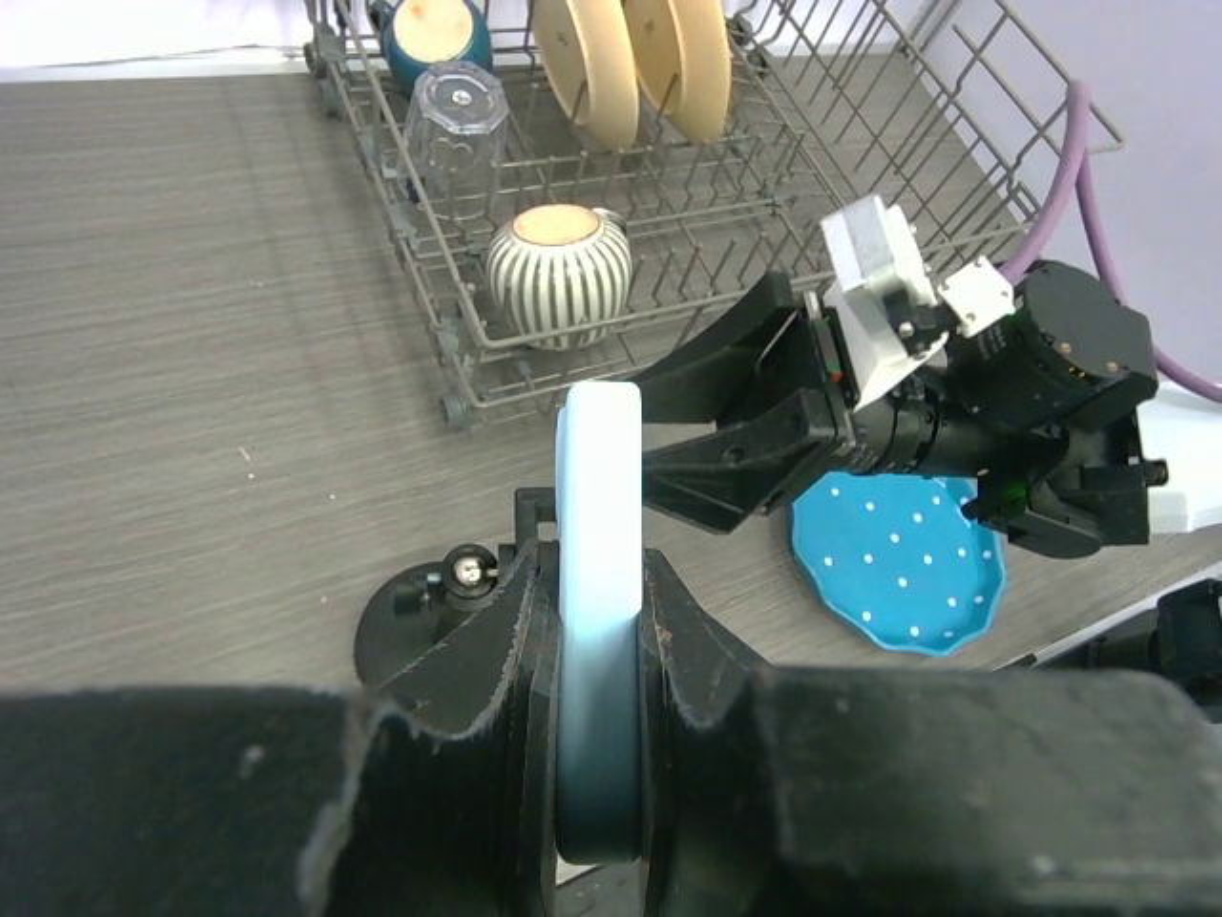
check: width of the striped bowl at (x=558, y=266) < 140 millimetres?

Yes.

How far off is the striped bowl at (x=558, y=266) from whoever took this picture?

Roughly 485 millimetres.

